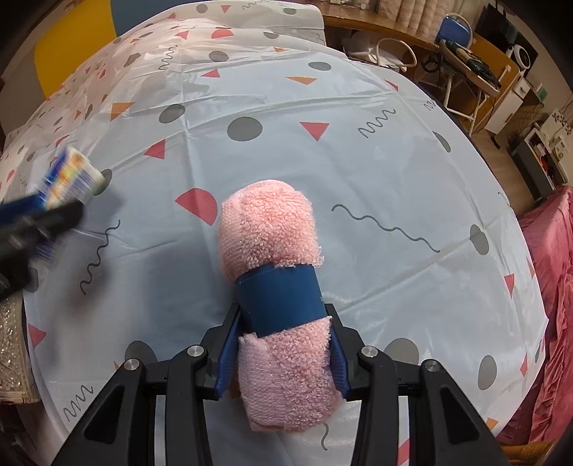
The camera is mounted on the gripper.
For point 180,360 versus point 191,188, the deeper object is point 191,188.
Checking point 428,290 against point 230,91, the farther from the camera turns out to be point 230,91.
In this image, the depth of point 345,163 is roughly six inches.
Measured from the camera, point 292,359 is three inches away.
